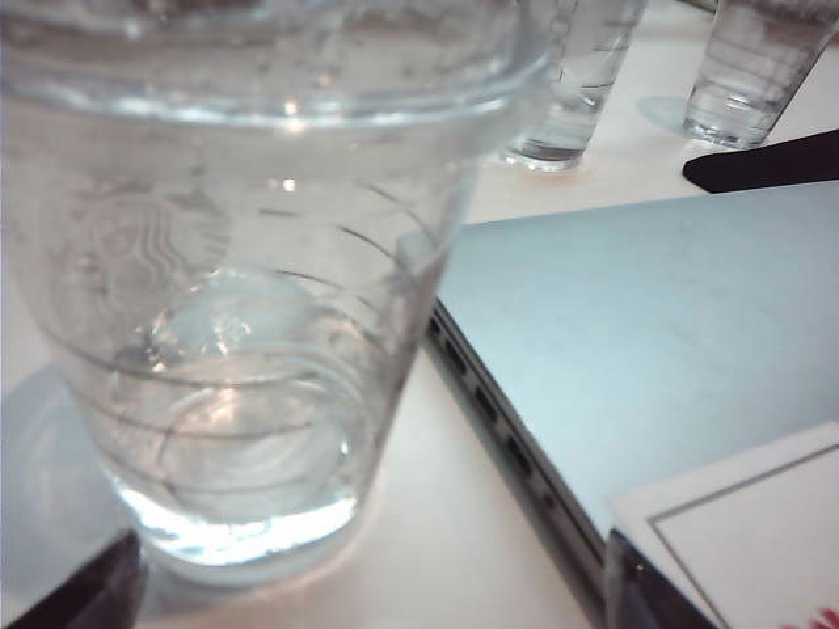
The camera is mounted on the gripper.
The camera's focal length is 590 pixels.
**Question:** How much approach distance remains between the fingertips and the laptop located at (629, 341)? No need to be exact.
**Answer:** 12 cm.

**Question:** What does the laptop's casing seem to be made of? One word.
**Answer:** Metal

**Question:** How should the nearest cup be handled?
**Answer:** Grip gently and keep it upright.

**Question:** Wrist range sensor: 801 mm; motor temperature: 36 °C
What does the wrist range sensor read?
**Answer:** 801 mm

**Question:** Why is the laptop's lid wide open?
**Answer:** It isn't; the laptop is closed.

